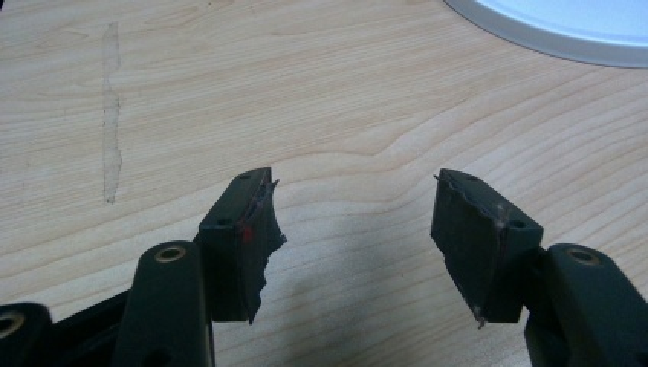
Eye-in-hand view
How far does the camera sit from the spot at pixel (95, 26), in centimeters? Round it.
23 cm from the camera.
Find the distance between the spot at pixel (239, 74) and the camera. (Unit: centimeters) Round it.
About 19 cm.
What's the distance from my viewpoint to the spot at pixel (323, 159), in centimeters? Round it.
Depth: 16 cm.
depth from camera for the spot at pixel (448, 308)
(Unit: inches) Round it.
5 in, roughly.
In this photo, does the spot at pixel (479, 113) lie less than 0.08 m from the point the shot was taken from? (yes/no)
No.
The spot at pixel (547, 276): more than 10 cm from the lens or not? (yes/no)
No.
